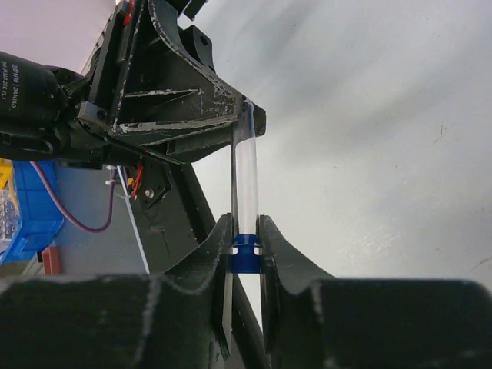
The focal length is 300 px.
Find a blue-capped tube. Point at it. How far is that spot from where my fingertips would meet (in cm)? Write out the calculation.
Where the fingertips would meet: at (247, 220), depth ≈ 14.9 cm
Blue-capped tube: at (244, 182), depth ≈ 13.6 cm
Forward = object depth − fingertip depth = 13.6 − 14.9 = -1.3 cm
Right of the fingertips ≈ -0.1 cm
Down from the fingertips ≈ -1.9 cm
Total distance = √(forward² + right² + down²) = √((-1.3)² + (-0.1)² + (-1.9)²) = 2.3 cm
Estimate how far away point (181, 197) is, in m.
0.429
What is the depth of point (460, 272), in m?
0.221
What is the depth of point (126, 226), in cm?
52.0
